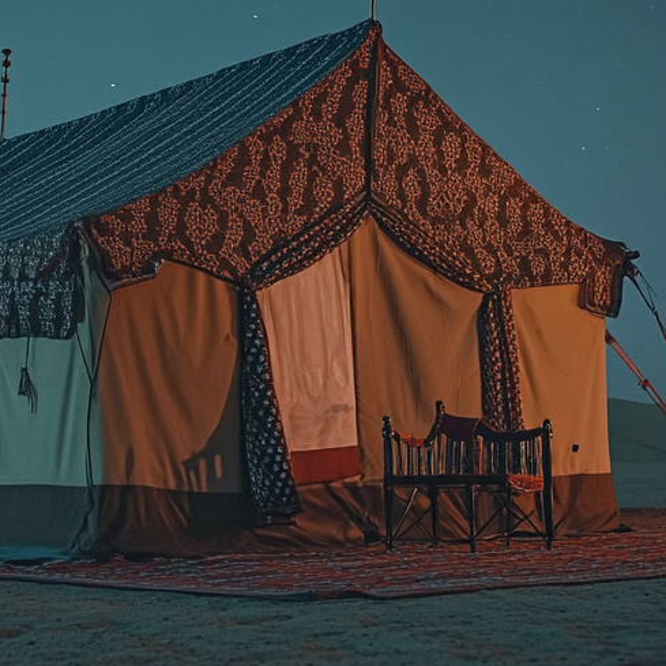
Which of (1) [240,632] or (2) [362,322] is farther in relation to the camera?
(2) [362,322]

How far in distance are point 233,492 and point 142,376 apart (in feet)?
2.90

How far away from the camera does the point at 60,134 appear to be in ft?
37.5

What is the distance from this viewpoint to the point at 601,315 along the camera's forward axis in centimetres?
1041

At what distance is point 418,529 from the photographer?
9.25 metres

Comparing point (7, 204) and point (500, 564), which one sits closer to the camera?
point (500, 564)

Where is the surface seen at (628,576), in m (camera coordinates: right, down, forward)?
(1.23, 1.01, 6.15)

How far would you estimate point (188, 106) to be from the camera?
1011 centimetres

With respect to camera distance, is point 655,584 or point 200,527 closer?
point 655,584

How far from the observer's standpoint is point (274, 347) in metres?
8.60

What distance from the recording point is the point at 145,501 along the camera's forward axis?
7.82 metres

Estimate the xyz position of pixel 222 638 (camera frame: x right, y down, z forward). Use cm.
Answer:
(-34, 92, 442)

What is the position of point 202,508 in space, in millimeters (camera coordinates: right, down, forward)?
(-730, 977, 8092)

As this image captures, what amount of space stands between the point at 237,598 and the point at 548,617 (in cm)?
133

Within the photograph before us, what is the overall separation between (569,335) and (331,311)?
2.08 meters

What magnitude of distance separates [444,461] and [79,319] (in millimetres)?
2550

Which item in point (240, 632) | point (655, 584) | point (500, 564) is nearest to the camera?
point (240, 632)

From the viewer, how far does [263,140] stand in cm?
865

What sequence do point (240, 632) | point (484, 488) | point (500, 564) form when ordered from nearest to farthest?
point (240, 632)
point (500, 564)
point (484, 488)

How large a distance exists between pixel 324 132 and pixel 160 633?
4.99 metres

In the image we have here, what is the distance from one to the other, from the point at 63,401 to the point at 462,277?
112 inches

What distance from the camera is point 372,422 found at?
29.7ft

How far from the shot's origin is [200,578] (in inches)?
258
